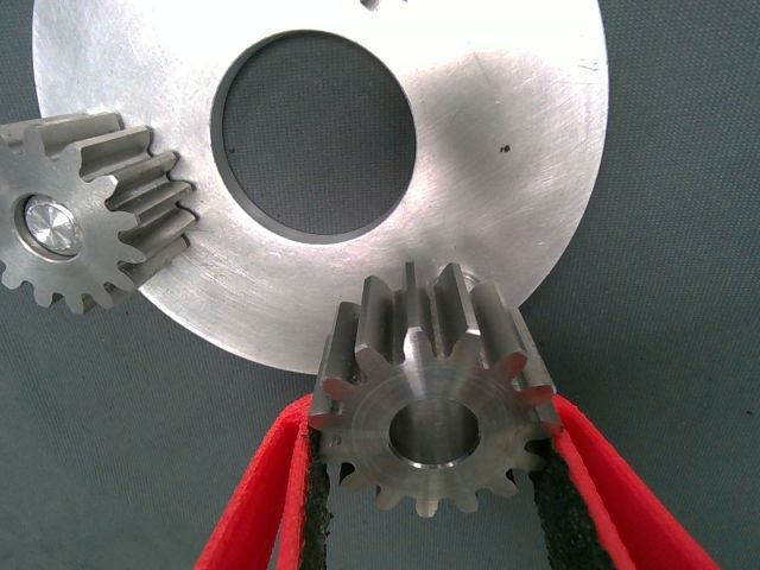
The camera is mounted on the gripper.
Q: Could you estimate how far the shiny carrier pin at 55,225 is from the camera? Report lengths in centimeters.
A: 9.5 centimeters
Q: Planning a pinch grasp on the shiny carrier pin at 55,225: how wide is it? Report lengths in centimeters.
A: 1.4 centimeters
